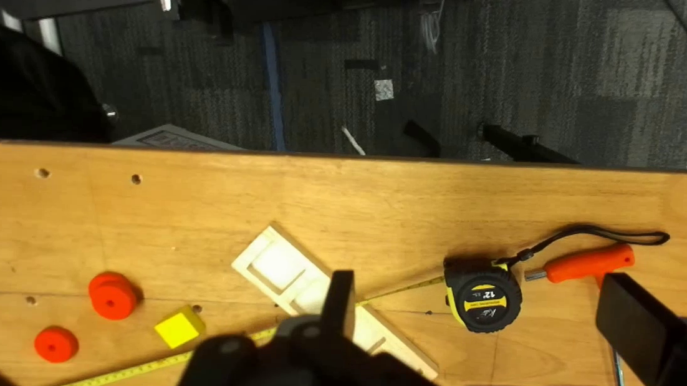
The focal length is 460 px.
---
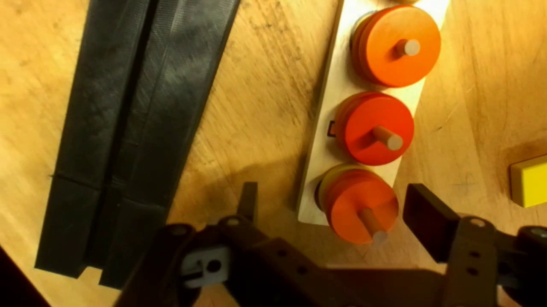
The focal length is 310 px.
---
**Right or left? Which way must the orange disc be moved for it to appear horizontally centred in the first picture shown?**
right

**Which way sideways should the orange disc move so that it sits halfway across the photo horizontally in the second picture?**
left

